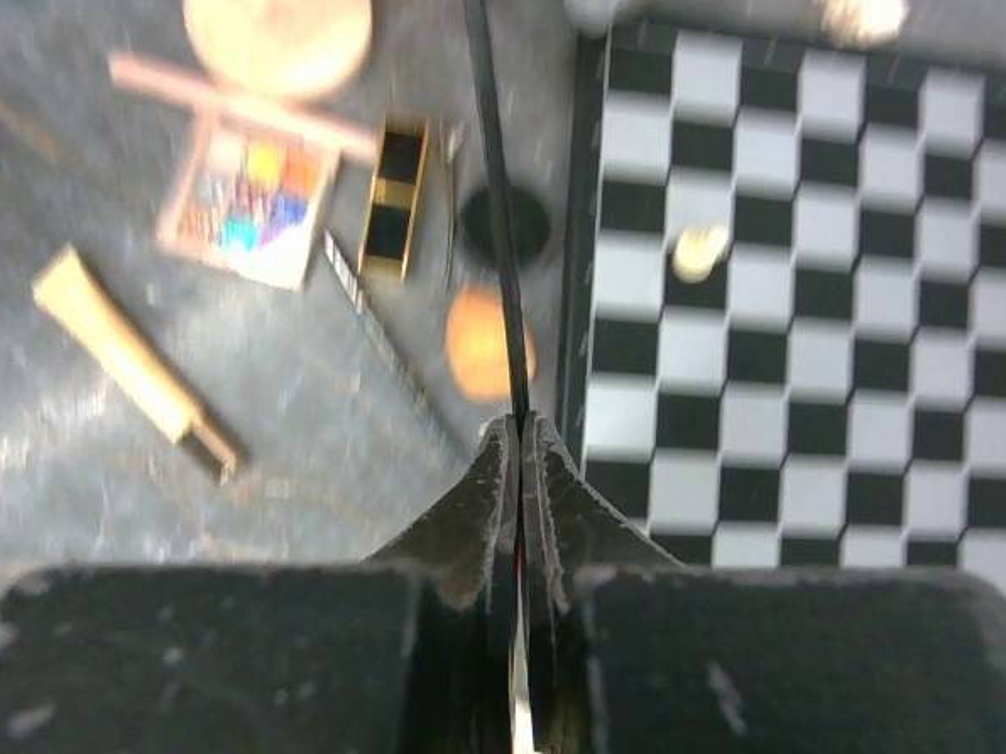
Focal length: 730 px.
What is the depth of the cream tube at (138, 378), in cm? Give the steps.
Real span ~ 12.7 cm
Edge pixels: (48, 267), (222, 480)
Span in the image = sqrt((222 - 48)**2 + (480 - 267)**2) = 275 px
Depth = focal length * real span / span in the image = 730 * 12.7 / 275 = 33.7 cm
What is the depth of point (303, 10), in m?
0.354
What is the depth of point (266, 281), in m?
0.359
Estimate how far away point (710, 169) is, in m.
0.377
